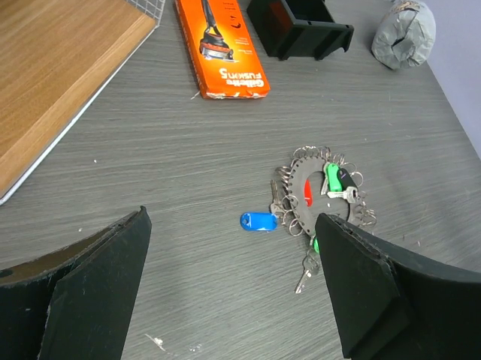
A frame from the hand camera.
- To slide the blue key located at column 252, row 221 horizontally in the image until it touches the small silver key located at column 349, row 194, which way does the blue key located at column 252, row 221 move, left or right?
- Right.
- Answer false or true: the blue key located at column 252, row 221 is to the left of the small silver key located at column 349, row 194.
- True.
